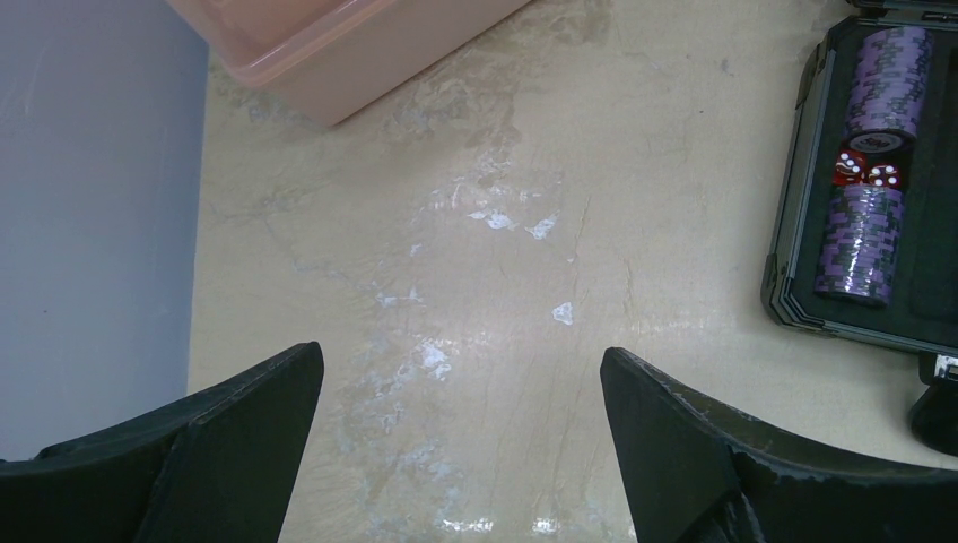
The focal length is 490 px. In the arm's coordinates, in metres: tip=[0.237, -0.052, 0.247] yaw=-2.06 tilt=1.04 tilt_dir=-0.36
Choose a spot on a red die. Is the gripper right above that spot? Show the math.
Red die: at (853, 161)
Going straight down, the gripper lands at: (537, 363)
Offset right in the picture ≈ 0.212 m
Offset up in the picture ≈ 0.129 m
Picture right, in the arm's axes = (cos(yaw), sin(yaw)) = (cos(-2.06), sin(-2.06)) = (-0.470, -0.883)
Picture up, in the arm's axes = (-sin(yaw), cos(yaw)) = (0.883, -0.470)
Move = offset right × picture right + offset up × picture up = 0.212 × (-0.470, -0.883) + 0.129 × (0.883, -0.470) = (0.014, -0.248) m
Goal = tip + move = (0.237, -0.052) + (0.014, -0.248) = (0.251, -0.300) m
Length of the move = √(0.014² + (-0.248)²) = 0.248 m
Lined up (within 0.02 m)? 0.248 ≥ 0.02, so no
